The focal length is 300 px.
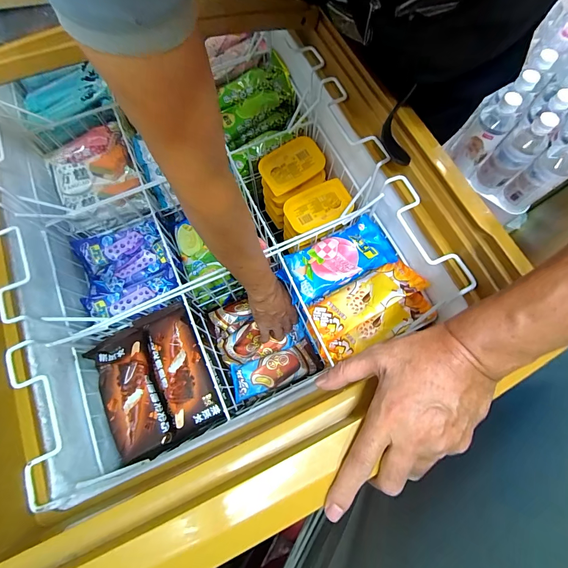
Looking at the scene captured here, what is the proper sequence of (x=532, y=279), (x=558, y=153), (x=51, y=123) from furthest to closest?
(x=51, y=123) > (x=558, y=153) > (x=532, y=279)

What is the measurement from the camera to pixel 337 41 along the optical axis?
1.552 feet

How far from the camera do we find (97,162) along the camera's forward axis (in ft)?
2.026

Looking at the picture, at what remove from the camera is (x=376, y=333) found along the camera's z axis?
46.5cm

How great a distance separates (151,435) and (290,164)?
0.524 metres

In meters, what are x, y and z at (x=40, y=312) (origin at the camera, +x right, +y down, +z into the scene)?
(-0.346, 0.040, 0.429)

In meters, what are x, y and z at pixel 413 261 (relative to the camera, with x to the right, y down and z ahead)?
(0.205, -0.036, 0.477)

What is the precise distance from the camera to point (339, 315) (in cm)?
48.6

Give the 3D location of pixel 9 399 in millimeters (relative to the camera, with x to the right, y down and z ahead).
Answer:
(-346, 145, 380)

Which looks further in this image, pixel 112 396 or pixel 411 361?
pixel 112 396

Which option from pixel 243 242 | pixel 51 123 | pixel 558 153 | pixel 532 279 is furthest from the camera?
pixel 51 123

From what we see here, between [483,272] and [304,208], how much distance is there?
1.019 ft

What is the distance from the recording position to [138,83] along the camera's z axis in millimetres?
223

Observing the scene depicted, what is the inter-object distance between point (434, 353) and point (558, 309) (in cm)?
8.7

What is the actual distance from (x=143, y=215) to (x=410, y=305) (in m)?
0.545

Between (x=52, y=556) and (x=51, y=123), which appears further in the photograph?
(x=51, y=123)

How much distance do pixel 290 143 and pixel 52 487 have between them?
633 mm

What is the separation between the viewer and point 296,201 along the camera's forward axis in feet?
1.871

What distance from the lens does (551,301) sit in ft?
0.659

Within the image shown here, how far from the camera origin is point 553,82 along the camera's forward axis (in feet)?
1.921

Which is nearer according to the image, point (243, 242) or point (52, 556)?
point (52, 556)

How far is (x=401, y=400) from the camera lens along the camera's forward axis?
0.800ft

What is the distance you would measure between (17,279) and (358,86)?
0.569 metres
